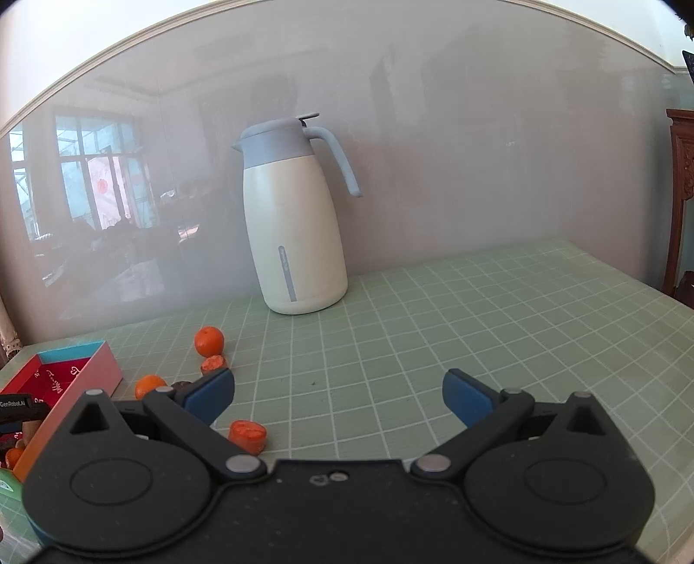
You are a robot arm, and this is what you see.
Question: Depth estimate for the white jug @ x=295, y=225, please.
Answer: 405 mm

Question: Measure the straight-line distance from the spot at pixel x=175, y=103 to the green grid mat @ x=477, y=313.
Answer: 576 mm

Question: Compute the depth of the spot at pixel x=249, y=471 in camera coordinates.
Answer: 53 mm

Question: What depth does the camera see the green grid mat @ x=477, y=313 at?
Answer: 370 mm

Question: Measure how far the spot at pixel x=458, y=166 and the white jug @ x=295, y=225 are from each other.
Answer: 317 mm

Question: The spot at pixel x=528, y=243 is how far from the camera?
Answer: 556 mm

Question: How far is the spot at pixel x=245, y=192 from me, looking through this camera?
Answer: 417 mm

